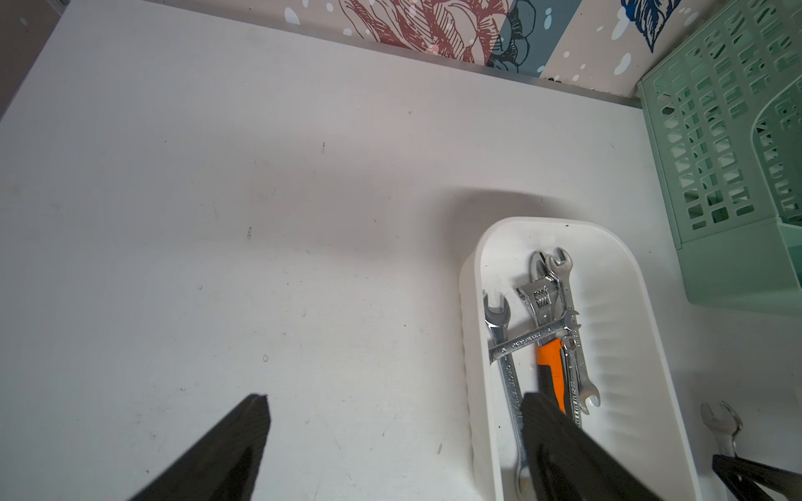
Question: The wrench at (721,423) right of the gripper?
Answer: yep

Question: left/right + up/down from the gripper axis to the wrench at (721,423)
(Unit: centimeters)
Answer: 34.9 right; 20.8 down

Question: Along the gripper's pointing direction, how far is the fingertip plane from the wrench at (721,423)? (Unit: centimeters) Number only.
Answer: 12.4

